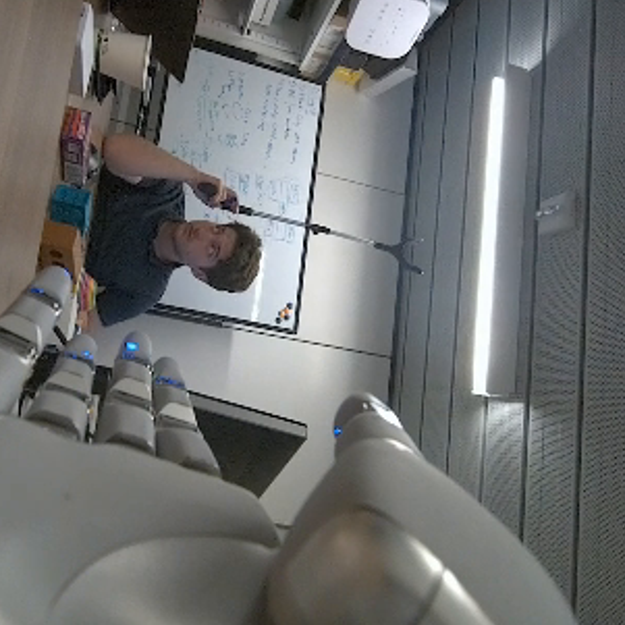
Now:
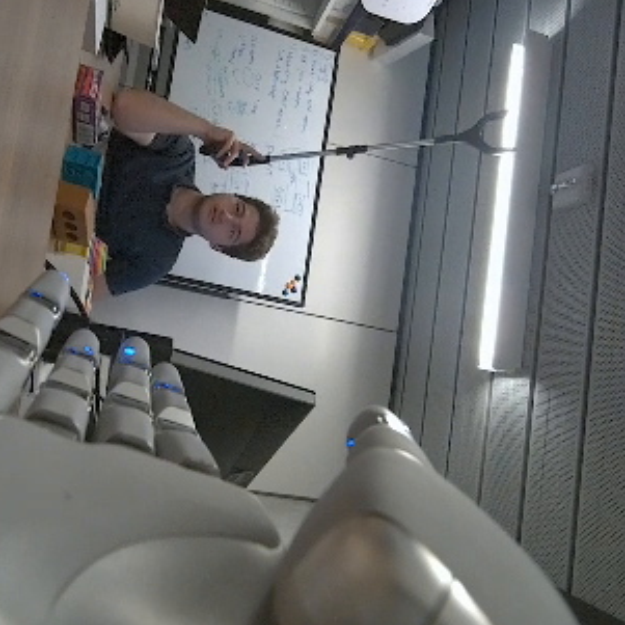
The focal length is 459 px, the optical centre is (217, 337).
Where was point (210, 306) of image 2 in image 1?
[203, 335]
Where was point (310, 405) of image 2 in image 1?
[301, 438]
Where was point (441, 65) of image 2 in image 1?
[425, 98]
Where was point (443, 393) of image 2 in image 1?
[438, 419]
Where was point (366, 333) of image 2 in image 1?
[360, 359]
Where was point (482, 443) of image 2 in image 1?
[479, 470]
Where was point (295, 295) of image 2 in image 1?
[288, 323]
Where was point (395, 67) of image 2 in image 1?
[380, 99]
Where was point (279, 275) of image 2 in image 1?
[271, 303]
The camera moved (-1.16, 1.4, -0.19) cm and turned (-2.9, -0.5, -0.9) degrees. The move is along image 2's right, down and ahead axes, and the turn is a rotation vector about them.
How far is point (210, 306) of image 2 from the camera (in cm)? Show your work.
Same point in image 1: (203, 335)
Lens distortion: small
Corrected for the turn = (203, 335) rotated by (2.9, 0.5, 0.9) degrees = (207, 312)
Shift in y = 312 - 306 = 6 px, too small to triangulate
Depth by eye ~ 233.0 cm
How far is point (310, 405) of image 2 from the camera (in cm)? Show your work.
Same point in image 1: (301, 438)
Lens distortion: small, but non-square pixels can throw off triangulation
Depth by eye ~ 83.5 cm
